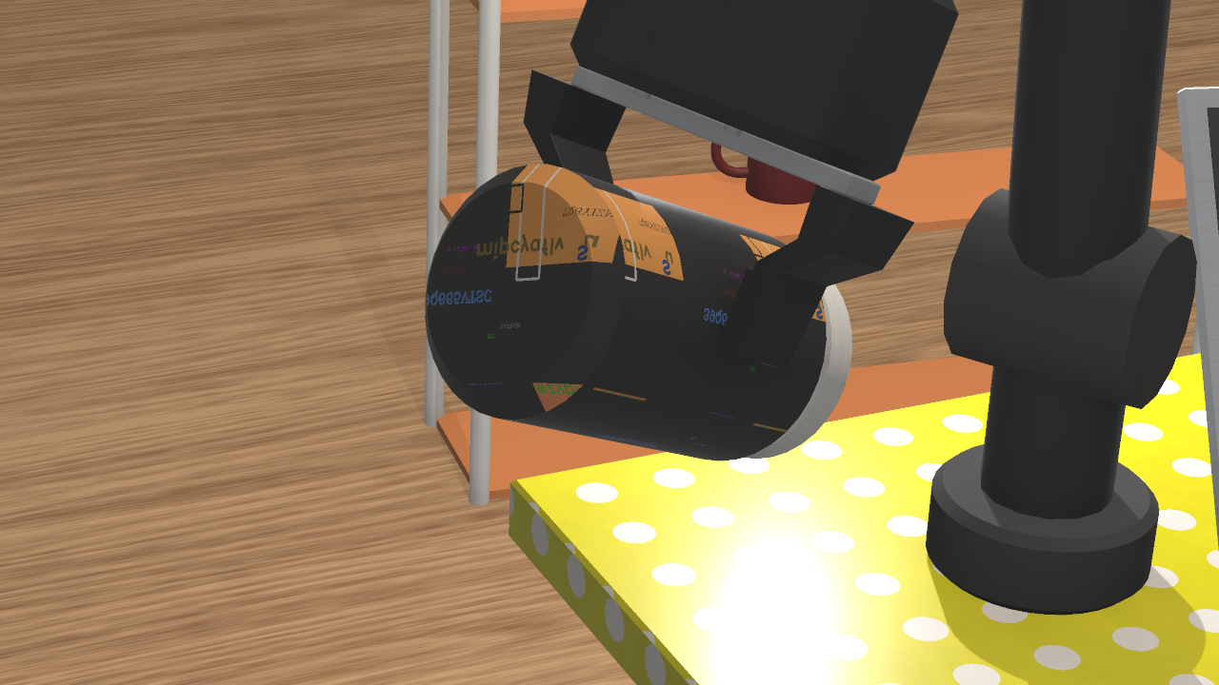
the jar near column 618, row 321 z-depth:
652 mm
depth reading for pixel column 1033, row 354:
986 mm
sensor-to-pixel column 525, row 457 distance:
2418 mm
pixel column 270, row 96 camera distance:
3311 mm
